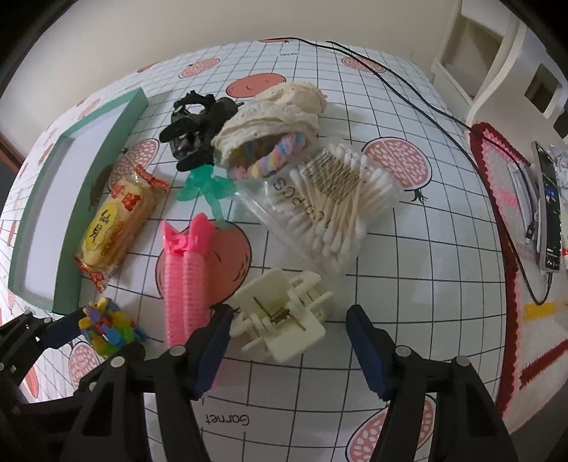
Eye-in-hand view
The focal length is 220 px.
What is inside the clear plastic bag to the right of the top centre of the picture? Cotton swabs
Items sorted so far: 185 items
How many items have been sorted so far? So far, 185 items have been sorted.
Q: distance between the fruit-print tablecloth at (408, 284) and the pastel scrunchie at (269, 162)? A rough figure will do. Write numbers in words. Twelve centimetres
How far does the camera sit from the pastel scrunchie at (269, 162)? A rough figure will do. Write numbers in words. Twelve centimetres
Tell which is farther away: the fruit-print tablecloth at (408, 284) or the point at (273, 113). The fruit-print tablecloth
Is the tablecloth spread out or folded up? The tablecloth is spread out over the table.
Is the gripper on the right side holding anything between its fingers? No, nothing is gripped between the fingers on the right.
